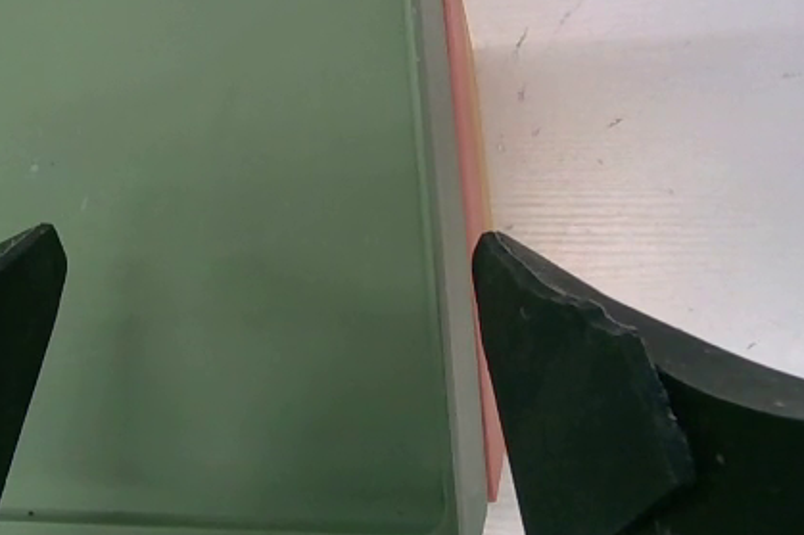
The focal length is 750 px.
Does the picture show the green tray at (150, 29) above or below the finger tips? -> above
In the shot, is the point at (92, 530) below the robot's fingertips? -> yes
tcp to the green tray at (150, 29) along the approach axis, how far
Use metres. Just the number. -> 0.058
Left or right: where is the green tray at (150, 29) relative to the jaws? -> left
